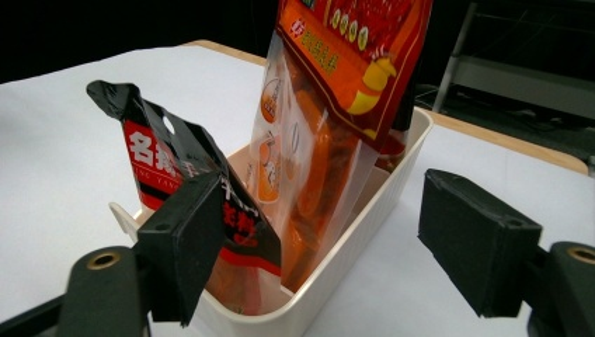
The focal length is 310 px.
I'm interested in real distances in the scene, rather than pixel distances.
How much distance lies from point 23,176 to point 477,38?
1.956 m

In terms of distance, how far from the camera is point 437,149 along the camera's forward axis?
0.388 meters

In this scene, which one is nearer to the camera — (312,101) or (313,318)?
(312,101)

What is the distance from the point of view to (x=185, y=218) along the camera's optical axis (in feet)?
0.232

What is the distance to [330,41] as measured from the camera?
0.508ft

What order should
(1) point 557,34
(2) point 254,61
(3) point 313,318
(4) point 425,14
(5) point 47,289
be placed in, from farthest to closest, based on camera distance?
(1) point 557,34 > (2) point 254,61 > (5) point 47,289 > (3) point 313,318 > (4) point 425,14

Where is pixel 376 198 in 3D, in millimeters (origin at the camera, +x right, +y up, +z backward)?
(48, -18, -183)

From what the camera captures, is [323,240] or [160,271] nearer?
[160,271]

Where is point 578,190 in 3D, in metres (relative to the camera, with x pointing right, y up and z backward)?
(0.314, -0.024, -0.338)

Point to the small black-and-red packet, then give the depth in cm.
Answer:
(167, 160), 15.1 cm

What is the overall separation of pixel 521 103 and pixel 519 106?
0.070ft

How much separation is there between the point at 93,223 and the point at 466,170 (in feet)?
1.301

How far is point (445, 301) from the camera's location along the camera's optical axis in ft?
0.762

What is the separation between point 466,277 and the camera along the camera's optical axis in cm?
7.7

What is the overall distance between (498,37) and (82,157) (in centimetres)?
201.3

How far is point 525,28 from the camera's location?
5.207 feet

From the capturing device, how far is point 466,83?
5.228 ft

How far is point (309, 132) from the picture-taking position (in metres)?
0.157
